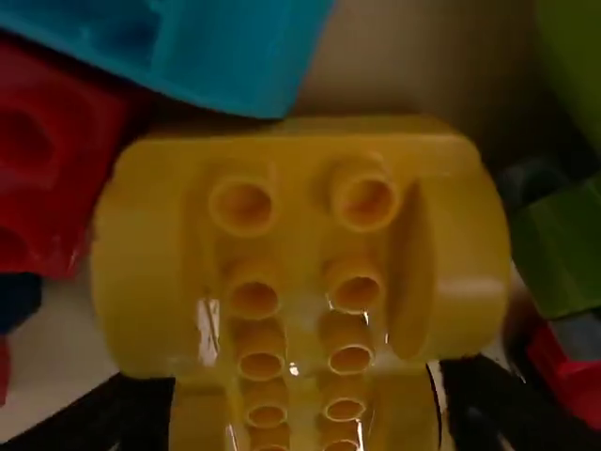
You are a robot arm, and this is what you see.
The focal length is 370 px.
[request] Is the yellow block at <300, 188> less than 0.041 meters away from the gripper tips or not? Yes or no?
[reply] No.
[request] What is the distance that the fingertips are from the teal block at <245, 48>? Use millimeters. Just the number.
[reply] 76
